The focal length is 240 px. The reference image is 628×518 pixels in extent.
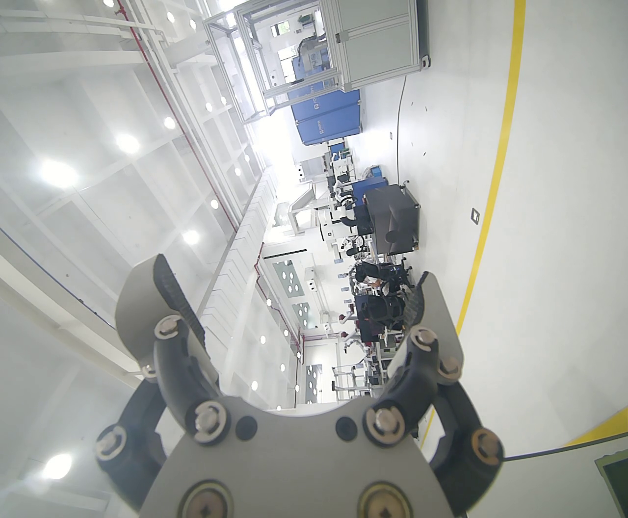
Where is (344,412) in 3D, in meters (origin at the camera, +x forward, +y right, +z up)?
(0.070, 0.013, -0.046)

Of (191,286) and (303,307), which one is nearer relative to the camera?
(191,286)

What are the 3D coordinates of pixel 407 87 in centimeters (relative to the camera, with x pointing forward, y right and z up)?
(248.1, 116.6, 192.7)

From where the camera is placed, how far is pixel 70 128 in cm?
310.4

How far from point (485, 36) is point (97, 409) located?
5.422 m

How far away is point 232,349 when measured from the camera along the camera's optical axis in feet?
16.252

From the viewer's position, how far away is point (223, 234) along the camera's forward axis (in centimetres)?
634.1

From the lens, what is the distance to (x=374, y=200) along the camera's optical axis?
3.521 meters

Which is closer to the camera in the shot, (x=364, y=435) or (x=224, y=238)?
(x=364, y=435)

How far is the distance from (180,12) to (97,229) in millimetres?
6165

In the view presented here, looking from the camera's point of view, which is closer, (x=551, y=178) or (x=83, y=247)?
(x=551, y=178)

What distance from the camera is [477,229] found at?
1686mm

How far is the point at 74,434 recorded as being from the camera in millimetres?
2636

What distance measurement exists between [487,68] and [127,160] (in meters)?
4.867

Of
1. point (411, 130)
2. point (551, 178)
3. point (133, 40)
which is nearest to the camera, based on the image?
point (551, 178)

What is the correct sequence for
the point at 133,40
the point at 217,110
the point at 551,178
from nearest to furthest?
the point at 551,178
the point at 133,40
the point at 217,110

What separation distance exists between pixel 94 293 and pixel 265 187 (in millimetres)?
5851

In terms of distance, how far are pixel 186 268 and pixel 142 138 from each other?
2.642 meters

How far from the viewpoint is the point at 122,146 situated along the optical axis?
3.809m

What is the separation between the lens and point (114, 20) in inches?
136.76

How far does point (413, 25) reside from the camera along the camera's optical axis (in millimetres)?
1711

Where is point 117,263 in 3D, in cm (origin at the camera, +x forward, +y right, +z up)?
(372.7, -304.7, -3.1)

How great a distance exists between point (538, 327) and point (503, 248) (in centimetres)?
49.4
